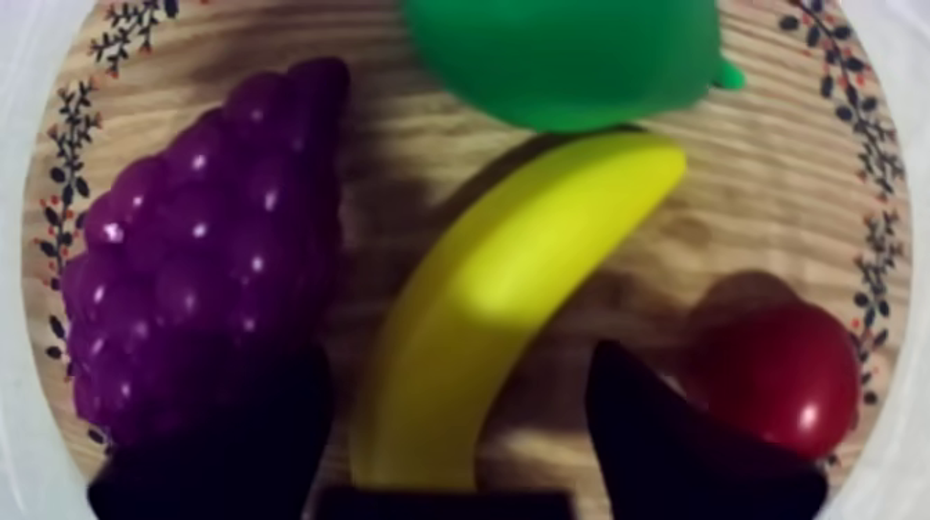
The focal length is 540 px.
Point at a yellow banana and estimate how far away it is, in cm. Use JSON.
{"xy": [512, 304], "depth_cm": 11.4}
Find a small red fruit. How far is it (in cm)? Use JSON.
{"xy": [775, 375], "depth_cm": 11.7}
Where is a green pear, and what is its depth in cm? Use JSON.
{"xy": [568, 57], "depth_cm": 9.5}
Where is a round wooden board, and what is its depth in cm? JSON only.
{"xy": [782, 180], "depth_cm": 14.1}
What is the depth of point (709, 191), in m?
0.145
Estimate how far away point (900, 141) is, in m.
0.148
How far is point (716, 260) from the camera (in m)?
0.149
